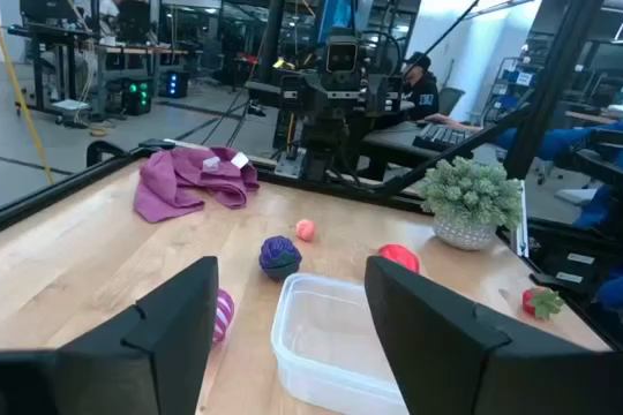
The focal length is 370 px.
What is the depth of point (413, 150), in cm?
97.7
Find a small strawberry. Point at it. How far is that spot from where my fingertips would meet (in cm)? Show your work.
Where the fingertips would meet: at (296, 276), depth ~ 11.0 cm
Small strawberry: at (541, 301), depth ~ 45.2 cm
Forward = object depth - fingertip depth = 45.2 - 11.0 = 34.2 cm
Right of the fingertips ~ 33.3 cm
Down from the fingertips ~ 9.2 cm
Total distance = sqrt(forward**2 + right**2 + down**2) = sqrt(34.2**2 + 33.3**2 + 9.2**2) = 48.6 cm
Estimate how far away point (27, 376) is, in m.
0.035
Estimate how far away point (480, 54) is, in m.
3.561
